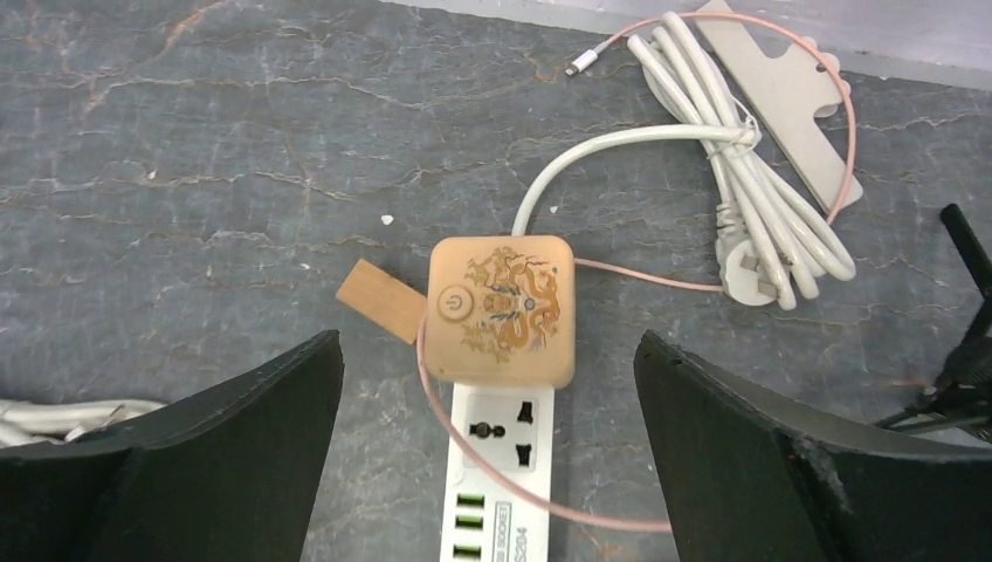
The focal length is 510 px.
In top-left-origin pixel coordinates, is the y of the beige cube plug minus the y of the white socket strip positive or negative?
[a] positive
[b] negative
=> b
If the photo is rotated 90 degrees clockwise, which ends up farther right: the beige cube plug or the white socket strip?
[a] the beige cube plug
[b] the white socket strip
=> a
